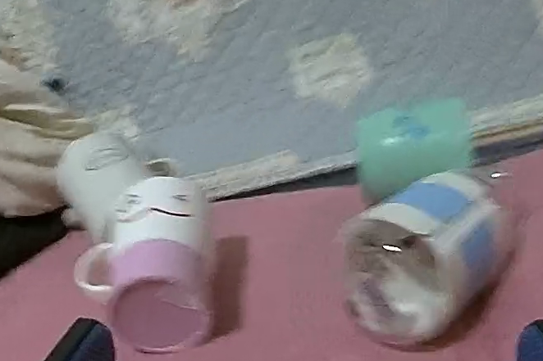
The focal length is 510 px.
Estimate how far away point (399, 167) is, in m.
0.380
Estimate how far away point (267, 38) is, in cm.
56.9
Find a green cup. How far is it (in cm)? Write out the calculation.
Position in the image: (419, 142)
Edge pixels: (358, 162), (469, 126)
Size in the image = sqrt((469 - 358)**2 + (162 - 126)**2) = 117 px
Actual size ~ 9.0 cm
Distance from the camera = focal length * actual size / size in the image = 510 * 9.0 / 117 = 39.2 cm
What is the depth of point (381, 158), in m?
0.386
